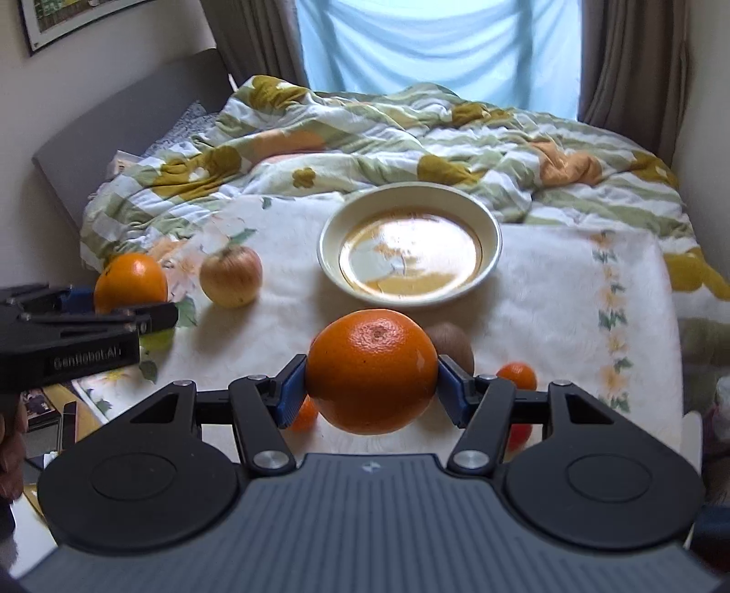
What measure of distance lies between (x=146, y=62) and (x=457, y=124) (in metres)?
1.376

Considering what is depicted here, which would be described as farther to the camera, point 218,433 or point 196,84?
point 196,84

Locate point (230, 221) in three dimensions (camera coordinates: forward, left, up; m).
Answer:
(0.491, 0.214, 0.092)

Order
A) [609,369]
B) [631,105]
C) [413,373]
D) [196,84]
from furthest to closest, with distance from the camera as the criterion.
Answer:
[196,84], [631,105], [609,369], [413,373]

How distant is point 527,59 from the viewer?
111.4cm

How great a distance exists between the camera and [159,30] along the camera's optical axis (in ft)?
3.399

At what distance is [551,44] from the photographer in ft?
3.339

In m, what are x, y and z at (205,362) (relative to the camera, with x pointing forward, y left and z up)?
(0.320, 0.172, -0.086)

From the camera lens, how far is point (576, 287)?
32.1cm

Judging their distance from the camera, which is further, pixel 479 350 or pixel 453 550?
pixel 479 350

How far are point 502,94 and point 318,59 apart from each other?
91.0cm

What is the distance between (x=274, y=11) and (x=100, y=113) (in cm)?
87.1

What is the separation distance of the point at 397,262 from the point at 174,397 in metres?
0.311

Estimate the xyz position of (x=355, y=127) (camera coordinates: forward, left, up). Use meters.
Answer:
(0.968, 0.043, 0.466)

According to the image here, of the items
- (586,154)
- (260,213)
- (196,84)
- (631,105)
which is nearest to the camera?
(260,213)

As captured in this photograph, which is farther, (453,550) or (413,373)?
(413,373)

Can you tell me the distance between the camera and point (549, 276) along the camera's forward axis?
33.6cm

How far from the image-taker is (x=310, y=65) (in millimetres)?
1455

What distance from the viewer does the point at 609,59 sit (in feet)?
2.685

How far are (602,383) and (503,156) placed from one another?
0.756m

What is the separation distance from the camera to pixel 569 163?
0.767 m

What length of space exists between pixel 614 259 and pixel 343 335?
381mm

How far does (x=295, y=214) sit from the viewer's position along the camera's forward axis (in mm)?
475
